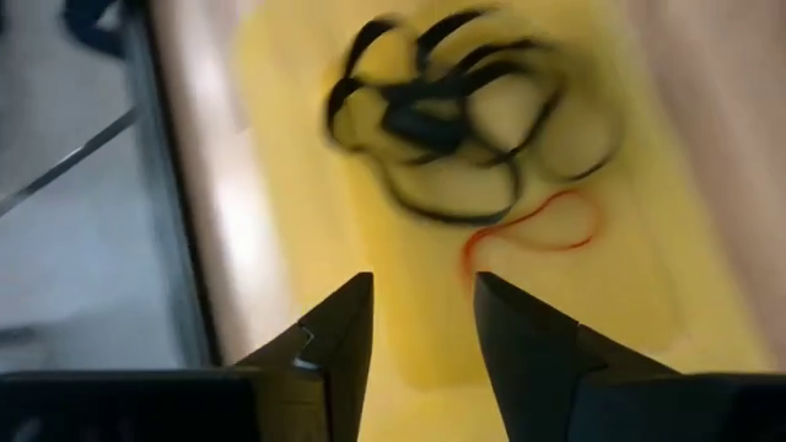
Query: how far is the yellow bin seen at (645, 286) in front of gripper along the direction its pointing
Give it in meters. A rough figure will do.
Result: 0.07
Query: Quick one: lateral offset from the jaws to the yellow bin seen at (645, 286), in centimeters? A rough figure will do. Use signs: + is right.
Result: 11
